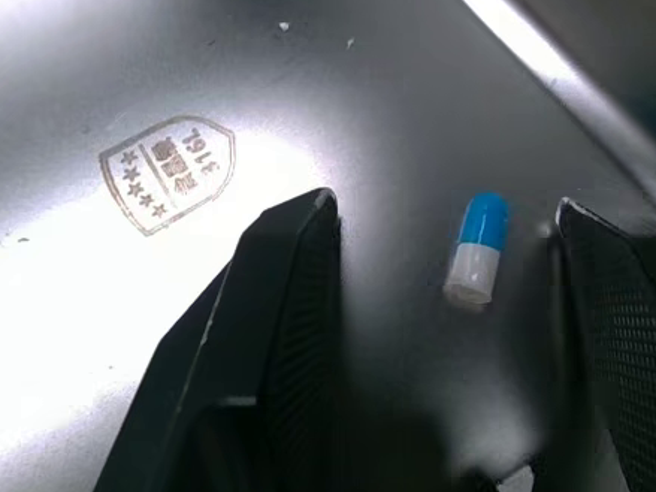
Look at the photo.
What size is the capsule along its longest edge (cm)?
2.0 cm
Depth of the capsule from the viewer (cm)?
10.1 cm
